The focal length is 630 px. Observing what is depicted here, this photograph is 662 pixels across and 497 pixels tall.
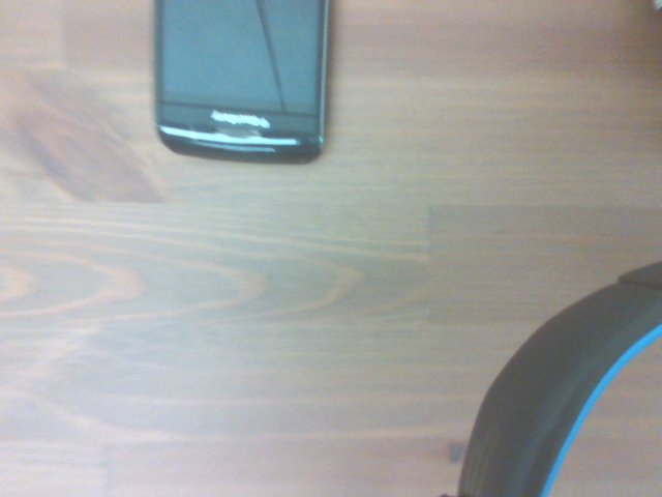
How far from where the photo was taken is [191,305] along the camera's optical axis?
23.4cm

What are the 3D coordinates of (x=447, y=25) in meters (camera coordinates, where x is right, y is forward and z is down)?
(0.042, 0.229, -0.079)

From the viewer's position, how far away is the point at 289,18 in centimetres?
21.3

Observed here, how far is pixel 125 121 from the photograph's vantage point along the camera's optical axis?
226 mm

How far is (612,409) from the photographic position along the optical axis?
0.786 ft

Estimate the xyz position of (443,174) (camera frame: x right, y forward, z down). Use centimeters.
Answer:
(4.1, 23.0, -2.5)

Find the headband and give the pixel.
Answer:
(559, 405)

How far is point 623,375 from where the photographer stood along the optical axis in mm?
239

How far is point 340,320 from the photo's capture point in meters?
0.236

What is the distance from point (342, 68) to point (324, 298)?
0.277ft

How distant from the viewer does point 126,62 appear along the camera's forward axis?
226 millimetres

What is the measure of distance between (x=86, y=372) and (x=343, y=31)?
15.7 centimetres

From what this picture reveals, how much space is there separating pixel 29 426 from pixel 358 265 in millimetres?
138

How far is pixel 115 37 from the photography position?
0.226 metres

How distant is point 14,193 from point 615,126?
0.219 metres
